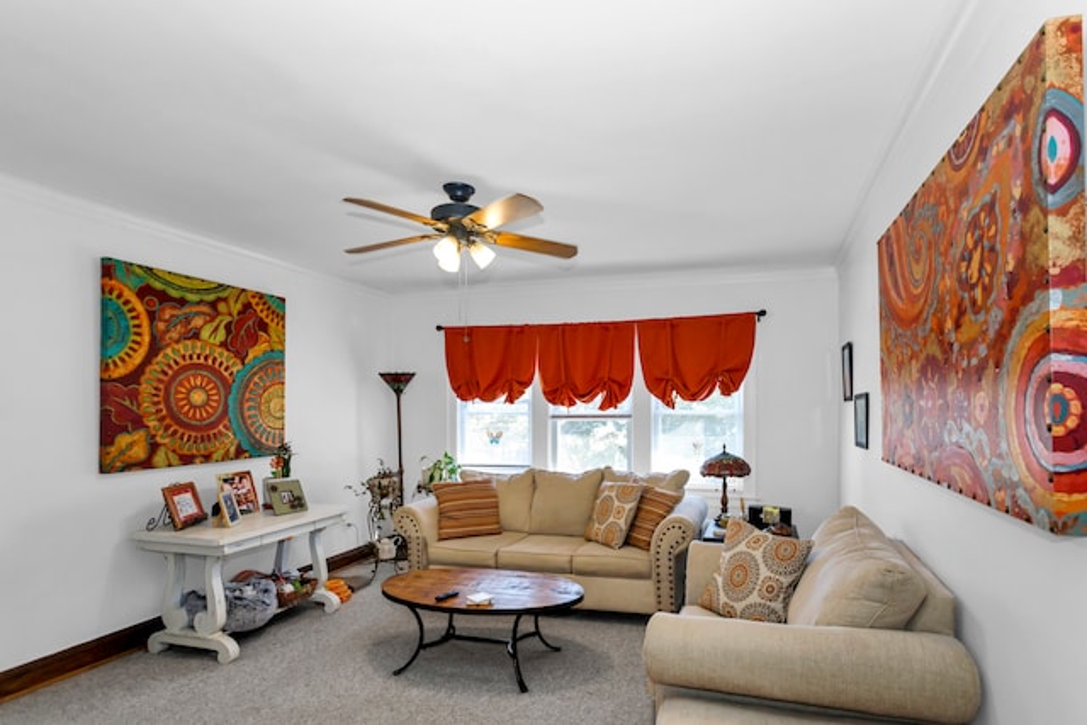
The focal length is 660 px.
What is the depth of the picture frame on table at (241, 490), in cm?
444.7
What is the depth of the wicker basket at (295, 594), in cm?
439.8
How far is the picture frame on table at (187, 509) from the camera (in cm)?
406.6
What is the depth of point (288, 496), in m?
4.570
